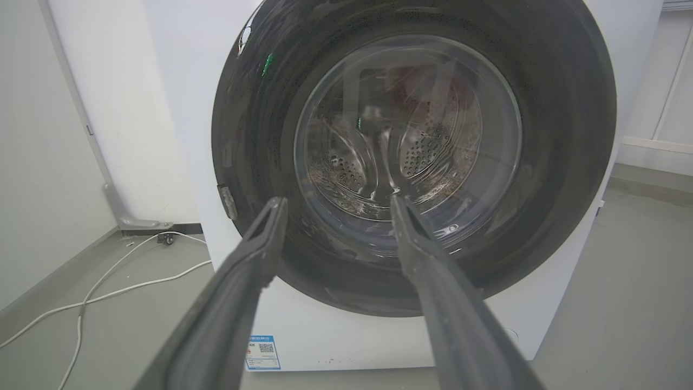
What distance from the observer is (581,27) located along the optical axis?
25.8cm

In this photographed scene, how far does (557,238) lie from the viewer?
14.24 inches

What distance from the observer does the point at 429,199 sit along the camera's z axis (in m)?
0.441

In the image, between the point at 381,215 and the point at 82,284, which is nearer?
the point at 381,215

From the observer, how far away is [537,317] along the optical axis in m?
0.486

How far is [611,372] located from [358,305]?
0.604 metres

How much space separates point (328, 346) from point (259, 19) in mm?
549

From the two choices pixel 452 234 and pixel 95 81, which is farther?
pixel 95 81

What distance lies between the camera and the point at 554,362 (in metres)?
0.560

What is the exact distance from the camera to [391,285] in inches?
16.17

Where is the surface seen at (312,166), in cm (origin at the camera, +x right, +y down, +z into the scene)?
(-4.9, -3.0, 39.2)

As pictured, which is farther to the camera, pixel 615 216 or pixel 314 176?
pixel 615 216

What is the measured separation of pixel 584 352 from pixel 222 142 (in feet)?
2.827

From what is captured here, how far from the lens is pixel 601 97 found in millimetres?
286

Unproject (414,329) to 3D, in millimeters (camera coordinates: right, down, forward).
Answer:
(130, 268, 494)

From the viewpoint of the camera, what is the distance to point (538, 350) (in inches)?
23.17

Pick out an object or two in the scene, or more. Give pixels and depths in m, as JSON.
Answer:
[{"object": "washing machine door", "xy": [254, 162], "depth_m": 0.340}]

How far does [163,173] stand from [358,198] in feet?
2.940
